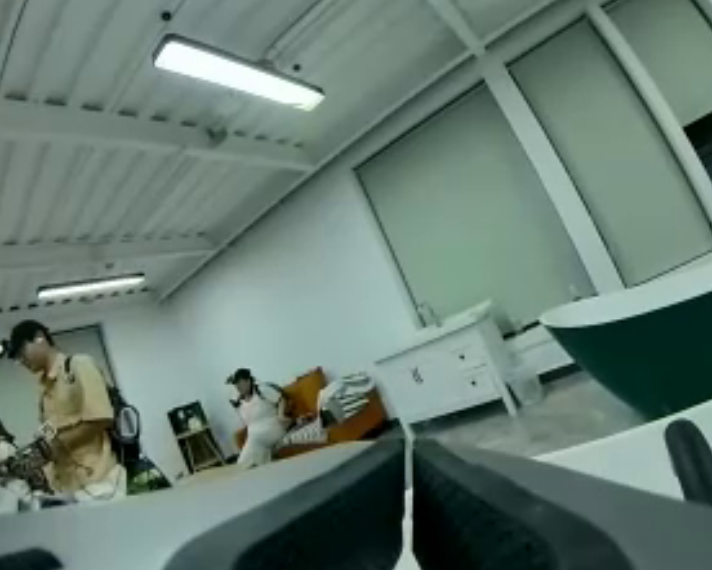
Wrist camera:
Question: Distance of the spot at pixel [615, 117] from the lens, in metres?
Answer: approximately 2.446 metres

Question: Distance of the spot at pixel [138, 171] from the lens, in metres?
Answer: approximately 3.000 metres

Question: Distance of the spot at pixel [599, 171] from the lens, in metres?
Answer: approximately 2.596 metres

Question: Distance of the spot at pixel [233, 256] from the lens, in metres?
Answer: approximately 4.952 metres

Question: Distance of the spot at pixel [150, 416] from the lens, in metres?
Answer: approximately 5.146 metres

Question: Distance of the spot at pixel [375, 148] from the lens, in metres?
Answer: approximately 3.662 metres

